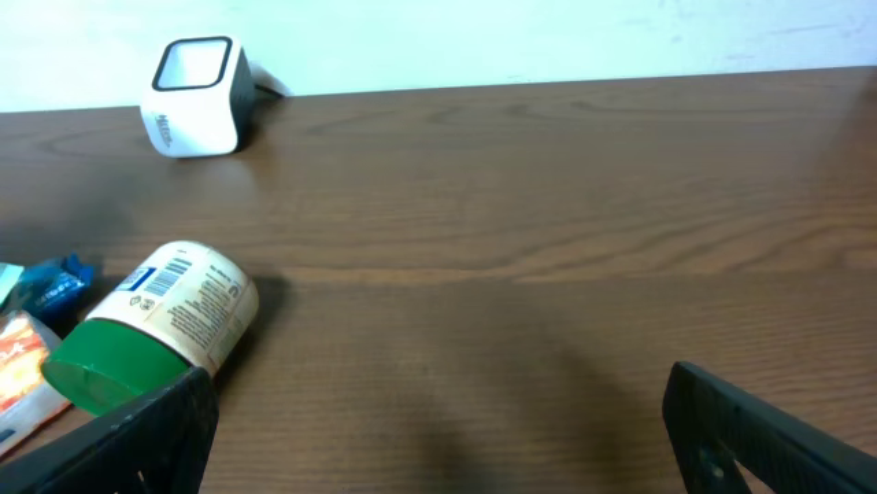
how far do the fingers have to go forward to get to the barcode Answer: The barcode: 12.6cm.
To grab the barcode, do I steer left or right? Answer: left
